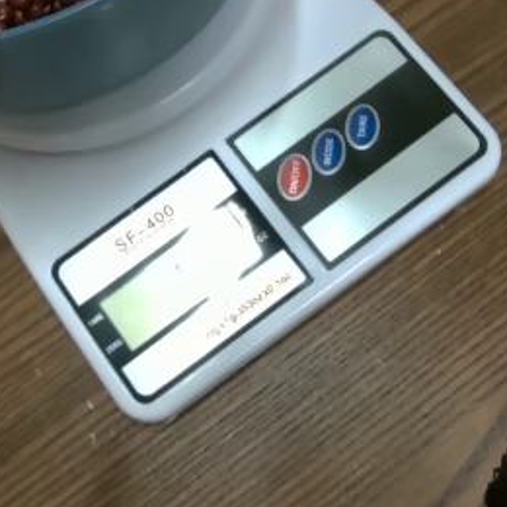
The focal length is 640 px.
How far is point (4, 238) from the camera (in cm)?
24.0
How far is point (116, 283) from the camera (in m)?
0.21
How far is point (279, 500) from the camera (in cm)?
19.7
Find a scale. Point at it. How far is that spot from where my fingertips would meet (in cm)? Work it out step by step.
Where the fingertips would meet: pixel (202, 462), depth ~ 9.5 cm
Scale: pixel (227, 188), depth ~ 21.1 cm
Forward = object depth - fingertip depth = 21.1 - 9.5 = 11.6 cm
Right of the fingertips ~ 0.7 cm
Down from the fingertips ~ -5.0 cm
Straight-line distance = sqrt(forward**2 + right**2 + down**2) = sqrt(11.6**2 + 0.7**2 + (-5.0)**2) = 12.7 cm
